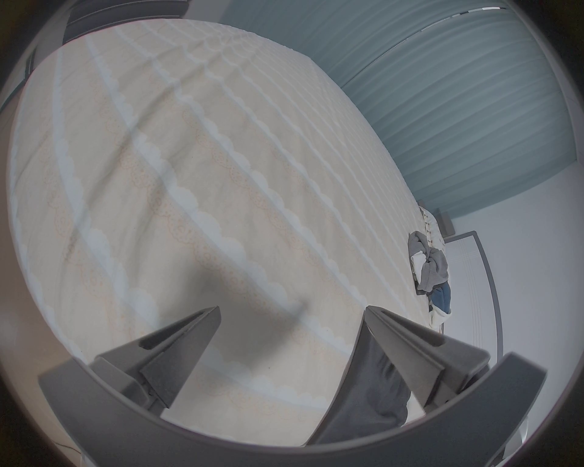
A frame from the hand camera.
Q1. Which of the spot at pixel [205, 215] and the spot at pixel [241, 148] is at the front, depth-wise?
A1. The spot at pixel [205, 215] is the nearer one.

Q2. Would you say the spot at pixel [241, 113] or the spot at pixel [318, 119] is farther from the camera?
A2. The spot at pixel [318, 119] is further away.

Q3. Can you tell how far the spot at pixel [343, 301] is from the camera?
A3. The depth is 19cm.

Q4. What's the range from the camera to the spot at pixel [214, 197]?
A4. 13cm.

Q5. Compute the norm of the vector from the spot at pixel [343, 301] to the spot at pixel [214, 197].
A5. 19cm

